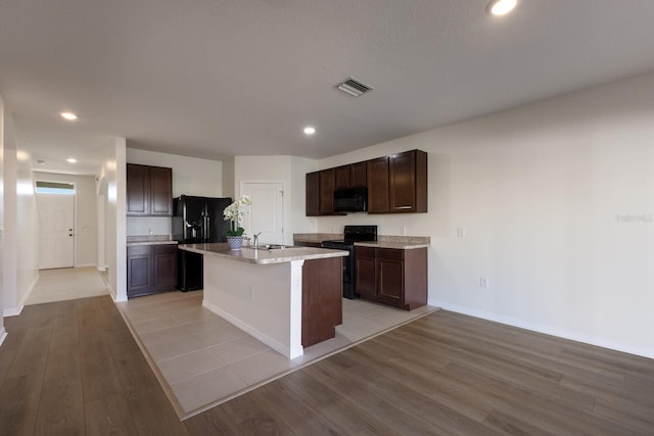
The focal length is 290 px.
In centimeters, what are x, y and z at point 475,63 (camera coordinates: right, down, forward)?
(122, -127, 238)

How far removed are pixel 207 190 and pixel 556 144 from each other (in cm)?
569

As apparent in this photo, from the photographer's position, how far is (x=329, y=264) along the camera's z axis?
287 centimetres

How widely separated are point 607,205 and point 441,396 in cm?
246

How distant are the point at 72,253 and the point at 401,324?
9022mm

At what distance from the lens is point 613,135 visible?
2748mm

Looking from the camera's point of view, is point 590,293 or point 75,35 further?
point 590,293

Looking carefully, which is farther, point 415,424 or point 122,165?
point 122,165

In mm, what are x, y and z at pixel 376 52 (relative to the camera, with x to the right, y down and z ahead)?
(382, -1275, 2230)

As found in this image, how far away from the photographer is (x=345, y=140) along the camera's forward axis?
464 cm

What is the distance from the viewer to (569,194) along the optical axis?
9.78 feet

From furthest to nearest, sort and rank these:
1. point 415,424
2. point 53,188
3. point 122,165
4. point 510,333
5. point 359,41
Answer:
point 53,188, point 122,165, point 510,333, point 359,41, point 415,424

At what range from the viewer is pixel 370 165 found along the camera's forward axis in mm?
4625

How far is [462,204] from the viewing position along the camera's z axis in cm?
383

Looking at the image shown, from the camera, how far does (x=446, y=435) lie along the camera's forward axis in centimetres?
162

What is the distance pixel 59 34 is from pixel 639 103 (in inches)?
186

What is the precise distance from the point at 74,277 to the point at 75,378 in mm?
5610

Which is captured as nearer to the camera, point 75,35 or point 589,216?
point 75,35

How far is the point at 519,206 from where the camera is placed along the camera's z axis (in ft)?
10.9

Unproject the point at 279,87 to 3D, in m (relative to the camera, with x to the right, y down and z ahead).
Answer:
(-0.46, -1.26, 2.79)

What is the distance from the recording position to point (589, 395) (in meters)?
2.00

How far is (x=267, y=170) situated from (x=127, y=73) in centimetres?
325

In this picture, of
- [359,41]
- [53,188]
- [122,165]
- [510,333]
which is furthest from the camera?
[53,188]
